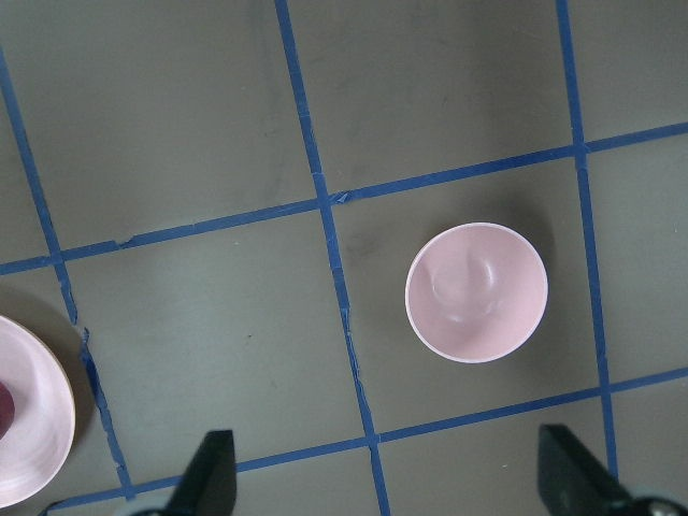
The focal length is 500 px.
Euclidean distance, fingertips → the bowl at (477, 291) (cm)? The fingertips are 32.4 centimeters from the bowl at (477, 291).
